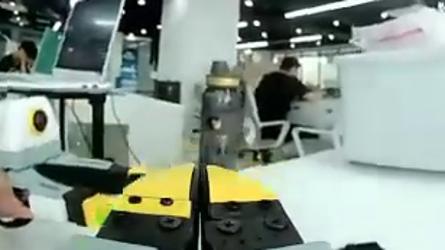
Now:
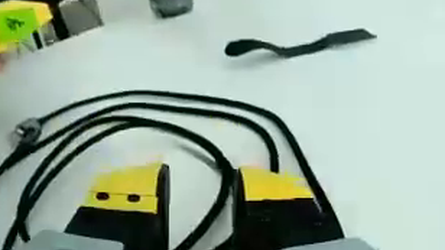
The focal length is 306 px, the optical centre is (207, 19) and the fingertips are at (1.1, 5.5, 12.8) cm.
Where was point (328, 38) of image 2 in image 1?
[344, 247]
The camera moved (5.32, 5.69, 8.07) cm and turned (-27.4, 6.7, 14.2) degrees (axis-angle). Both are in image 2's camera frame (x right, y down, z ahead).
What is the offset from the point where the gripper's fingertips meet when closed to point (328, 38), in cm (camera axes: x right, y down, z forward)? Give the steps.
Match in image 1: (344, 247)
Lens distortion: too large to triangulate
Depth: about 26.6 cm
Right of the camera: about 11.2 cm
Down from the camera: about 1.7 cm
From the fingertips = (right, down, depth) - fingertips = (11.2, 1.7, 26.6) - (1.1, 5.5, 12.8) = (10.1, -3.8, 13.8) cm
Between the fingers? no
